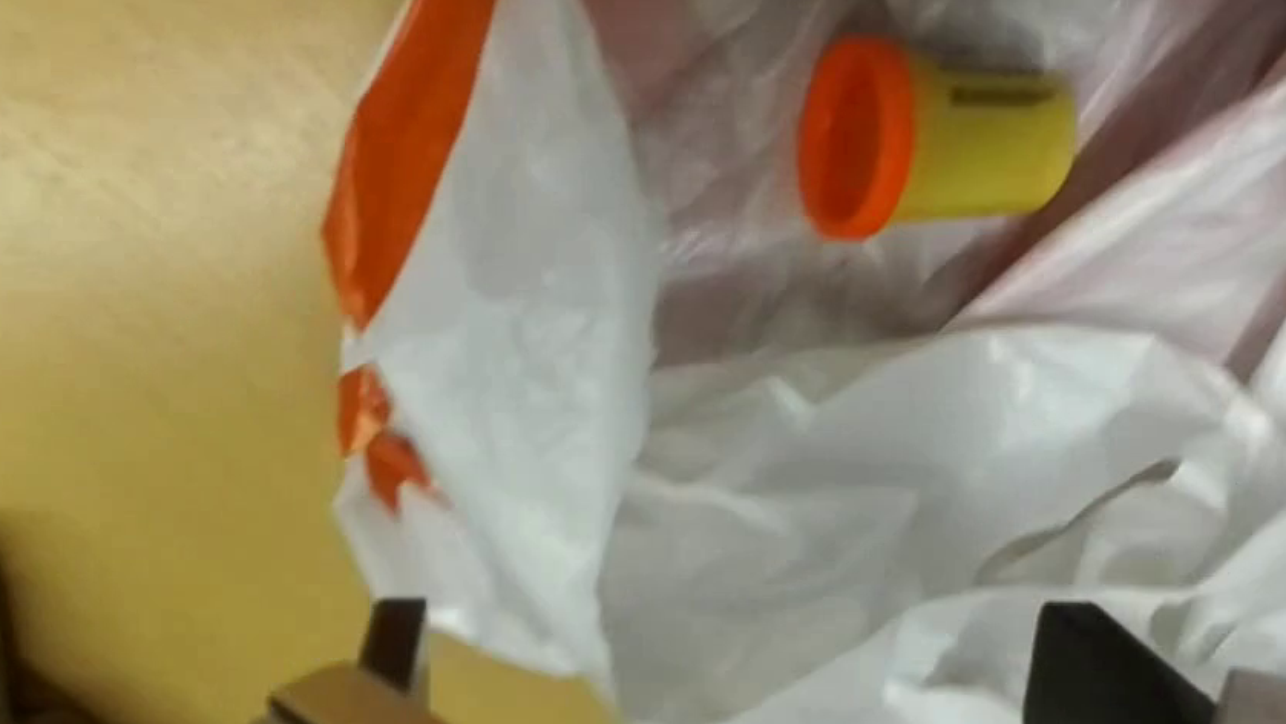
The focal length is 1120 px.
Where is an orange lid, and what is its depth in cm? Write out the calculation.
Position in the image: (859, 140)
Endpoints: (850, 238), (864, 38)
Size in pixels = sqrt((864 - 850)^2 + (238 - 38)^2) = 200 px
True size: about 5.0 cm
Distance = focal length * true size / size in pixels = 1120 * 5.0 / 200 = 28.0 cm
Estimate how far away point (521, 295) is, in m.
0.224
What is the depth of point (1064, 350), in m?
0.317
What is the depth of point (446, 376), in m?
0.226
